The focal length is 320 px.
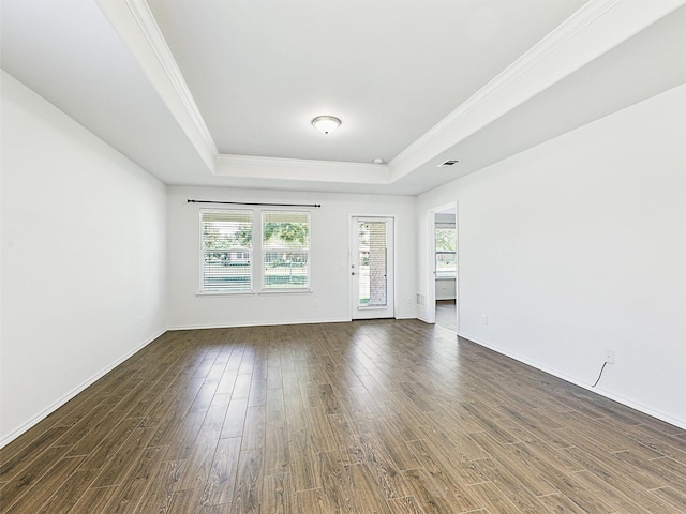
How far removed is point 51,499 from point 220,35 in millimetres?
2946

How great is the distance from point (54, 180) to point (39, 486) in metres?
2.21

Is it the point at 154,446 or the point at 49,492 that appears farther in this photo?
the point at 154,446

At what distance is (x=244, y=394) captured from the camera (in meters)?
2.94

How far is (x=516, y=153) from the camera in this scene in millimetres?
3883

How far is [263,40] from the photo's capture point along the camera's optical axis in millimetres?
2307

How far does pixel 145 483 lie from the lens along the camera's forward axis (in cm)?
177

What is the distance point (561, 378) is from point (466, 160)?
2719mm

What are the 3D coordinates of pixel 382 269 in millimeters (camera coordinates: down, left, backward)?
(249, -792, -6477)

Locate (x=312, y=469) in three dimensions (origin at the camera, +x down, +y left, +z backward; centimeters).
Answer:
(126, 18, -190)

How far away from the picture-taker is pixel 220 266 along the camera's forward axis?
5.73 meters

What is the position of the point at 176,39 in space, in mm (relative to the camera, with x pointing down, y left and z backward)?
(-1550, 1185, -2275)

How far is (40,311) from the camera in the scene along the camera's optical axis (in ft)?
8.18

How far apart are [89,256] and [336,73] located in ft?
9.61

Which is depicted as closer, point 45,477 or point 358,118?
point 45,477

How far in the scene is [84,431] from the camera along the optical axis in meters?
2.32

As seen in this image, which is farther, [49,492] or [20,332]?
[20,332]

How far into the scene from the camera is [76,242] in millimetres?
2951

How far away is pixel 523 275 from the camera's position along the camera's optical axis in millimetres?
3842

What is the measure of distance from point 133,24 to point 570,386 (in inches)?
179

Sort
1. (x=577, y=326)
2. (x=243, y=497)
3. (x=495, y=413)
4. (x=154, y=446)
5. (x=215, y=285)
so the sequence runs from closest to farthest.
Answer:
(x=243, y=497)
(x=154, y=446)
(x=495, y=413)
(x=577, y=326)
(x=215, y=285)

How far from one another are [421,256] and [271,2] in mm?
4982

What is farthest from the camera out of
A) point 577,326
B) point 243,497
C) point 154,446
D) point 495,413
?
point 577,326
